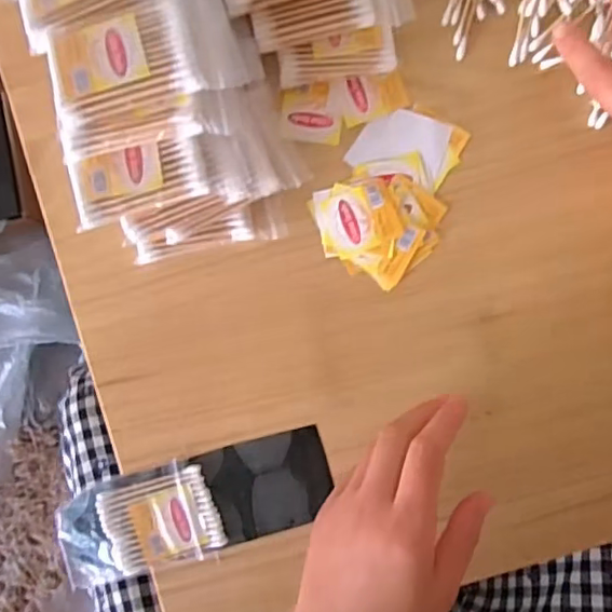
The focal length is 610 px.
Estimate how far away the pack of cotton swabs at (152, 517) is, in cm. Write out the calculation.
Edge pixels: (59, 544), (213, 502)
True span ≈ 10.3 cm
Span in pixels = √((213 − 59)² + (544 − 502)²) = 160 px
Distance from the camera = focal length × true span / span in pixels = 610 × 10.3 / 160 = 39.3 cm
